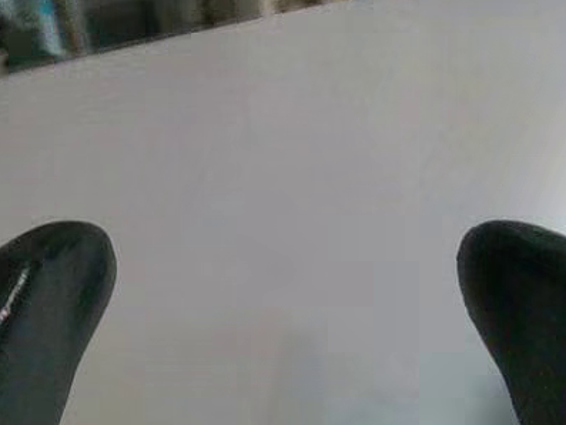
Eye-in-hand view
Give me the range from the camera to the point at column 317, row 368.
0.220 m, roughly.
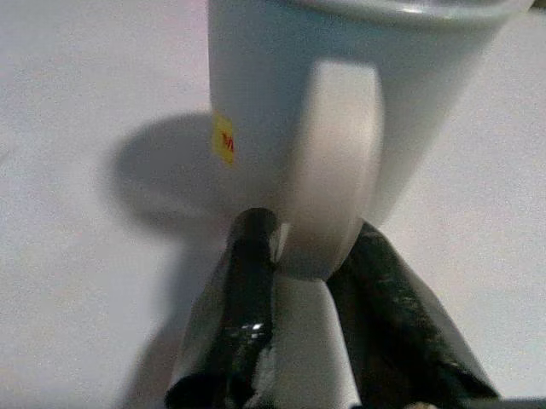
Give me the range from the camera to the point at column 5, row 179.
0.130 m, roughly.
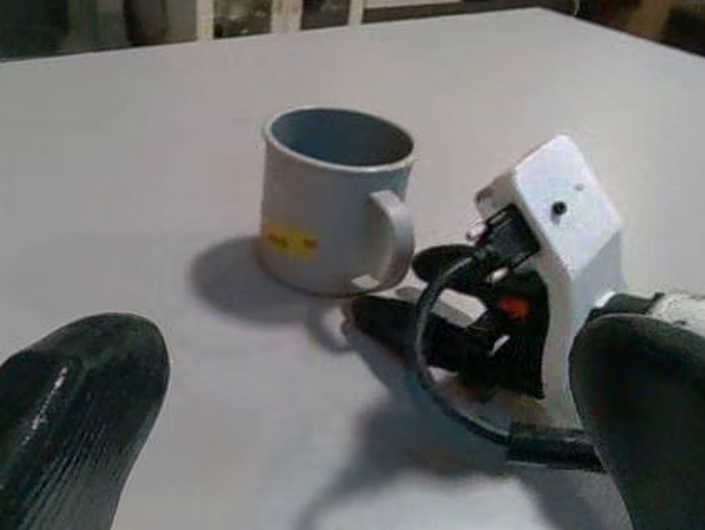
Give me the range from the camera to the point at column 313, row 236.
0.358 m, roughly.
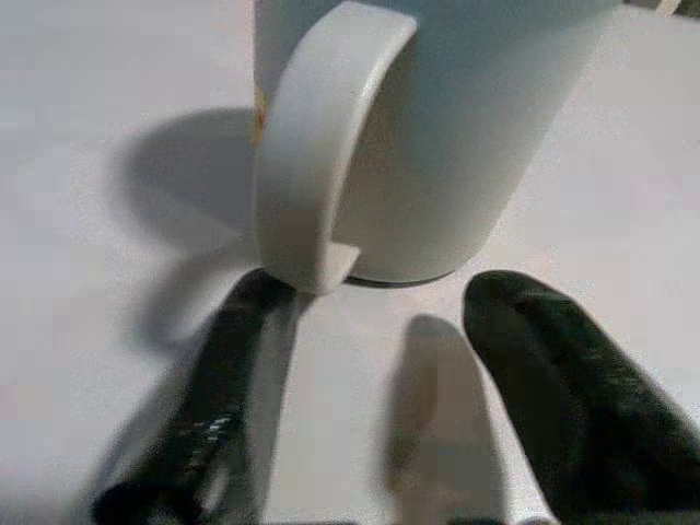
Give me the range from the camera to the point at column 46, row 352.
0.096 m, roughly.
